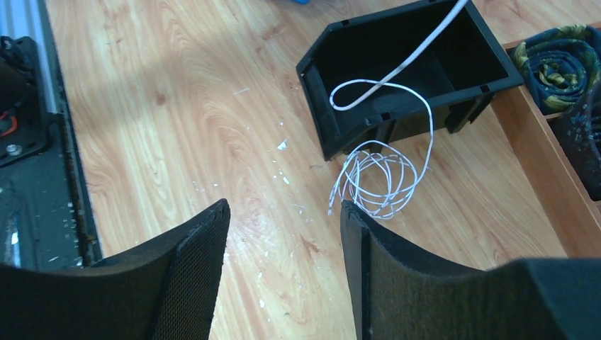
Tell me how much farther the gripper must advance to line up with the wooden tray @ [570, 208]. 64 millimeters
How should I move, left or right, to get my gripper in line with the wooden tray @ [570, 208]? right
